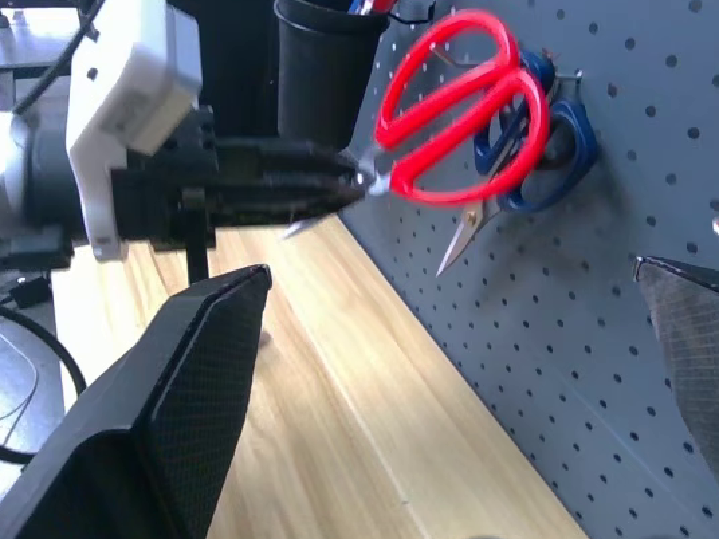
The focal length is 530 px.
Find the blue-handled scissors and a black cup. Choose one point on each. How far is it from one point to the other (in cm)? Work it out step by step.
Blue-handled scissors: pixel (572, 148), depth: about 26.4 cm
Black cup: pixel (327, 46), depth: about 34.6 cm
Offset across the image: about 15.6 cm
Depth offset = 34.6 - 26.4 = 8.2 cm
Total distance = sqrt(offset across the image^2 + depth offset^2) = sqrt(15.6^2 + 8.2^2) = 17.6 cm
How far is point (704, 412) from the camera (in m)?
0.083
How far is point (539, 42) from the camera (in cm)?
29.1
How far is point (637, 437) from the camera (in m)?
0.296
